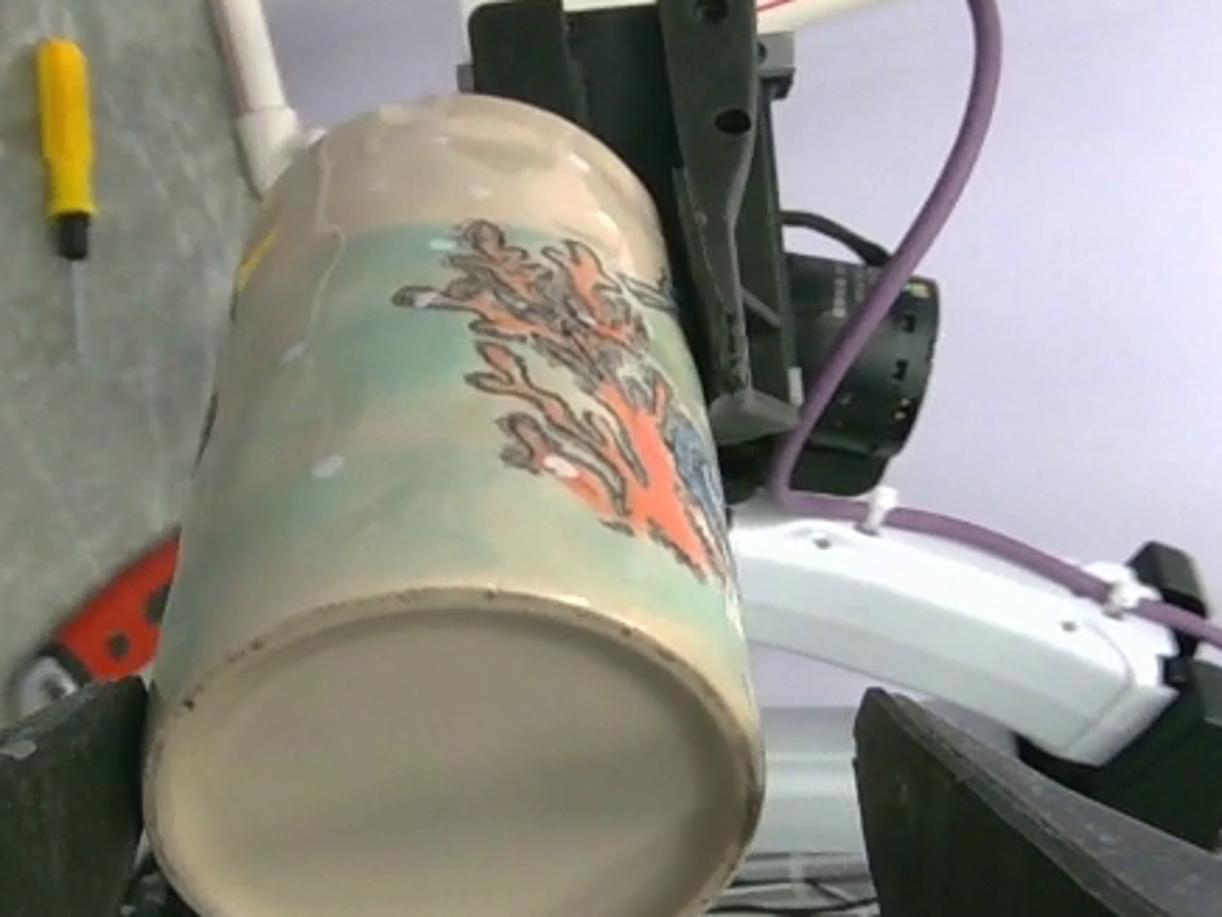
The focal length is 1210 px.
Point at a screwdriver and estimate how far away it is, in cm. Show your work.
Pixel: (63, 136)
Edges: (59, 37), (83, 353)
Span in pixels = √((83 - 59)² + (353 - 37)²) = 317 px
Physical span ≈ 13.7 cm
Distance = focal length × physical span / span in pixels = 1210 × 13.7 / 317 = 52.3 cm
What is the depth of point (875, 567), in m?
0.410
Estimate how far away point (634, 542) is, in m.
0.137
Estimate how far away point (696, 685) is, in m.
0.131
